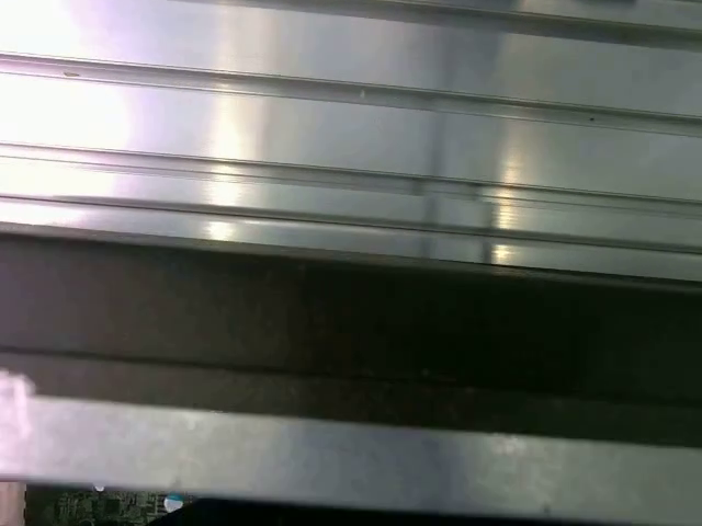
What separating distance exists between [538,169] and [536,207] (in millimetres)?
18

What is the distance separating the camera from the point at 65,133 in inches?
7.60

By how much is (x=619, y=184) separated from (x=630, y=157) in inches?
0.55

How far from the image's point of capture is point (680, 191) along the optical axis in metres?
0.208

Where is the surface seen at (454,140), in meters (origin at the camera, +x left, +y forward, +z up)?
(-0.049, 0.205, 0.060)

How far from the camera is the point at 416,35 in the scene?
197mm

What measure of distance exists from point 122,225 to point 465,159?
0.539 ft

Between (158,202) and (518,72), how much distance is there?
17.8 centimetres

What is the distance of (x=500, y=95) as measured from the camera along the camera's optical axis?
7.99 inches

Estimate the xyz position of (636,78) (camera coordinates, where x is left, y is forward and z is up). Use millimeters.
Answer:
(-134, 201, 89)

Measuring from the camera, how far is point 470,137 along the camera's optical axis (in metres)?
0.205

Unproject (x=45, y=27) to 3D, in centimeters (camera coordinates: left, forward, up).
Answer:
(13.2, 18.6, 10.4)

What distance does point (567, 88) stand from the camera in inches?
7.96

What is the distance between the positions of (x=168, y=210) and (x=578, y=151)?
7.74 inches

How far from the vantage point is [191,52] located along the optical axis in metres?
0.194

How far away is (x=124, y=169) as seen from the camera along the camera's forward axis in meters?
0.198

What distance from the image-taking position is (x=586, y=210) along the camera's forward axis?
0.686ft

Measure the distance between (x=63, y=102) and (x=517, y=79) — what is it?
0.679 ft
